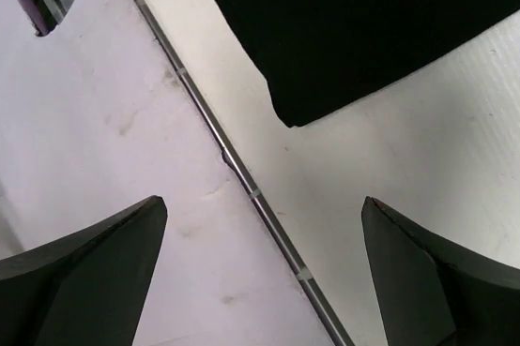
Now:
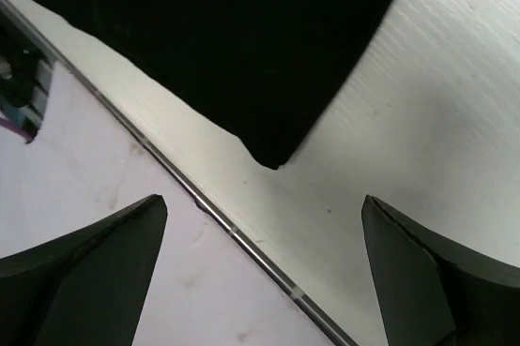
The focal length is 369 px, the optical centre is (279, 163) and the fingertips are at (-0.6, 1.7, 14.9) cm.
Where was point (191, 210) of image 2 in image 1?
[216, 161]
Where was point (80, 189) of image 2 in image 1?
[89, 104]
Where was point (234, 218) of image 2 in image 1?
[260, 181]
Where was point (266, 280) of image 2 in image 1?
[277, 255]
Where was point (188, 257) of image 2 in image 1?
[195, 207]
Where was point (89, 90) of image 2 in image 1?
out of view
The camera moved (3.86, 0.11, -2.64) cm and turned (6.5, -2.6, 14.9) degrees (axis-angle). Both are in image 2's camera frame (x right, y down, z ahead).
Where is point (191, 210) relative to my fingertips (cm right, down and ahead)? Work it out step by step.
Match in image 1: (216, 161)
Lens distortion: small
Corrected for the turn = (216, 161) rotated by (-6.5, 2.6, -14.9) degrees = (240, 217)
Shift in x = 240 - 191 = 49 px
Pixels from centre = 240 - 279 = -39 px
Depth = (focal length * move right - pixels from centre * move ahead) / shift = (369 * 3.86 - (-39) * (-2.64)) / 49 = (1424.34 - 102.96) / 49 = 1321.38 / 49 = 27.0 cm
Right of the camera = (x - centre x) * depth / focal length = (191 - 279) * 27.0 / 369 = -6.4 cm
Down from the camera = (y - centre y) * depth / focal length = (210 - 163) * 27.0 / 369 = 3.4 cm
Offset = (right, down, depth) - fingertips = (-6.4, 3.4, 27.0) - (-0.6, 1.7, 14.9) = (-5.8, 1.7, 12.1) cm
Would the fingertips close on that exact spot? no
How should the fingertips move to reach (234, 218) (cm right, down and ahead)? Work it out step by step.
Match in image 1: (260, 181)
Lens distortion: small
Corrected for the turn = (260, 181) rotated by (-6.5, 2.6, -14.9) degrees = (287, 225)
Shift in x = 287 - 234 = 53 px
Pixels from centre = 287 - 279 = 8 px
Depth = (focal length * move right - pixels from centre * move ahead) / shift = (369 * 3.86 - 8 * (-2.64)) / 53 = (1424.34 - (-21.12)) / 53 = 1445.46 / 53 = 27.3 cm
Right of the camera = (x - centre x) * depth / focal length = (234 - 279) * 27.3 / 369 = -3.3 cm
Down from the camera = (y - centre y) * depth / focal length = (218 - 163) * 27.3 / 369 = 4.1 cm
Offset = (right, down, depth) - fingertips = (-3.3, 4.1, 27.3) - (-0.6, 1.7, 14.9) = (-2.7, 2.4, 12.4) cm
Would the fingertips close on that exact spot? no
